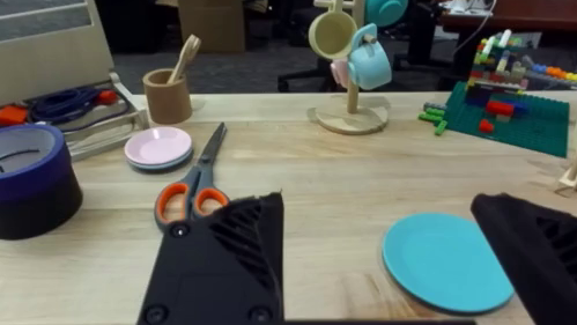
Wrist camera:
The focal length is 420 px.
<question>Between the surface at <251, 64> and the surface at <38, 266>, which is nearer the lens? Answer in a sentence.</question>
<answer>Comparing the surface at <38, 266> and the surface at <251, 64>, the smaller distance from the camera belongs to the surface at <38, 266>.</answer>
<question>Could you estimate how far the surface at <315, 90> is from the camera (meters)? Answer in a sentence.</question>
<answer>From the viewpoint of this photo, the surface at <315, 90> is 2.62 m away.</answer>
<question>Need depth of the surface at <134, 59> from the camera. [meters] Answer in a sentence.</question>
<answer>The distance between the lens and the surface at <134, 59> is 3.08 m.</answer>
<question>Distance of the surface at <128, 78> from the lens (meters)? Answer in a sentence.</question>
<answer>From the lens, the surface at <128, 78> is about 2.81 m away.</answer>
